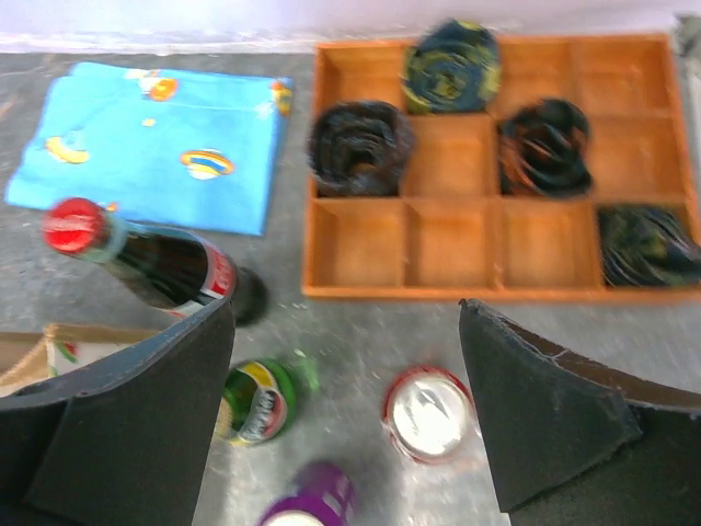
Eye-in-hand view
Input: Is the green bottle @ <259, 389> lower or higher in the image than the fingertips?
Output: In the image, the green bottle @ <259, 389> appears lower than the fingertips.
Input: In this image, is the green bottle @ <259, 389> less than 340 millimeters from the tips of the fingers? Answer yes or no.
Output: yes
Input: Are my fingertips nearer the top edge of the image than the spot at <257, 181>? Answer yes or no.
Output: No.
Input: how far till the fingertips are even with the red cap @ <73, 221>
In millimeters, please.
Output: The red cap @ <73, 221> is 56 millimeters ahead.
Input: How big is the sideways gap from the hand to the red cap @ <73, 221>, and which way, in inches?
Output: My estimate is 4.9 inches to the left.
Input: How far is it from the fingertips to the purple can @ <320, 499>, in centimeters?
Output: 20.9 centimeters.
